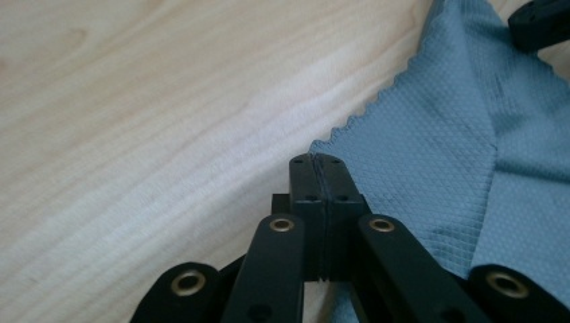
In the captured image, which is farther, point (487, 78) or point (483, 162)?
point (487, 78)

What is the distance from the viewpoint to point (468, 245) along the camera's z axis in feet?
0.382

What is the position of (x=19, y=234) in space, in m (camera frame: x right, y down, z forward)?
(-0.114, 0.031, 0.124)

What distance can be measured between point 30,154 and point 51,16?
8.8 cm

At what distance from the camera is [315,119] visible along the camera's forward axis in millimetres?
158

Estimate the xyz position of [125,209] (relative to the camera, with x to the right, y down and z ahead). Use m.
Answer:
(-0.073, 0.022, 0.132)

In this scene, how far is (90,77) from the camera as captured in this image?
0.156 m

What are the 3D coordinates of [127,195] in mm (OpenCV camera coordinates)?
(-73, 16, 135)

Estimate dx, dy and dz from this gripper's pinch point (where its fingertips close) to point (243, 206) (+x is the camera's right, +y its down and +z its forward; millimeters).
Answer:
(-29, 14, 24)

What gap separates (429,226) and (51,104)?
0.189 m

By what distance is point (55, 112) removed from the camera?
0.147 metres

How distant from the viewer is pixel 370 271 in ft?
0.218

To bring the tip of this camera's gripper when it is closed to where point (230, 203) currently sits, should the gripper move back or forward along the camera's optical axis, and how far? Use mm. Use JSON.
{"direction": "forward", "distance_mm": 24}

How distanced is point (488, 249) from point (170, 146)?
0.503 feet

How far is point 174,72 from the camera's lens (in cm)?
16.2

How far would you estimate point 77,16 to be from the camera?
6.72 inches

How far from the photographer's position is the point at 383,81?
0.172 m

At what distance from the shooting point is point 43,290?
0.118 m

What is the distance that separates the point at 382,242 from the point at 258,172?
0.086 metres

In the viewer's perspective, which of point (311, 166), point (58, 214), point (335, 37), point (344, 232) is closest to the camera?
point (344, 232)

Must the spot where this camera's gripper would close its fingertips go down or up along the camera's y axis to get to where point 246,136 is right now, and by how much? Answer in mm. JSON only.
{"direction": "up", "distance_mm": 20}

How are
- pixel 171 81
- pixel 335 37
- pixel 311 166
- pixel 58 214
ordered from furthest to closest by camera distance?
1. pixel 335 37
2. pixel 171 81
3. pixel 58 214
4. pixel 311 166

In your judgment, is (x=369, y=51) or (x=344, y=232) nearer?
(x=344, y=232)

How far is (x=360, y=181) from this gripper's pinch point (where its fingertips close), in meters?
0.029

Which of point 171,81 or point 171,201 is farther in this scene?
point 171,81

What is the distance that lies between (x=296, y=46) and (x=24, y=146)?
15.0 cm

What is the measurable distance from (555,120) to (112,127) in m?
0.244
